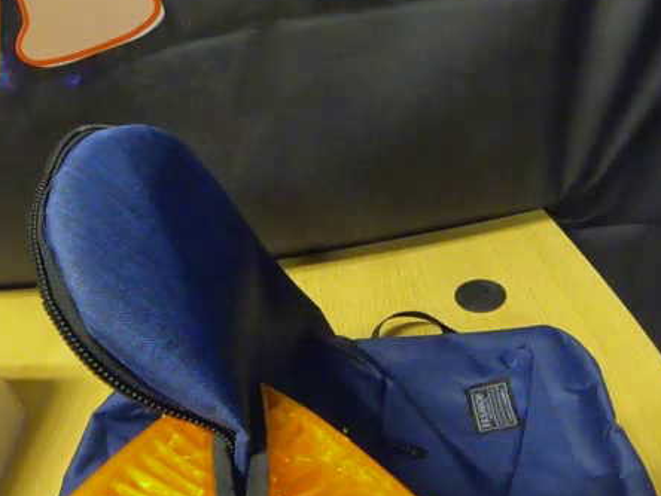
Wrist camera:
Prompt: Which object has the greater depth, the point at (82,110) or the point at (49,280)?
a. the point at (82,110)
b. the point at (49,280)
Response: a

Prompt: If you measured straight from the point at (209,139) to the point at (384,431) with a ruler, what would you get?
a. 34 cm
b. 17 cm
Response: a

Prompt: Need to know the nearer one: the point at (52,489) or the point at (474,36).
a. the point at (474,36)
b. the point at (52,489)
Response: b

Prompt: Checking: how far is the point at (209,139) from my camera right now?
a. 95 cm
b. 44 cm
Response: b

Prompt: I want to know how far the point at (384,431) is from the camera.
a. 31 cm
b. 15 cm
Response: a

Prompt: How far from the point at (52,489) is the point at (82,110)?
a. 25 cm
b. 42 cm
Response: b

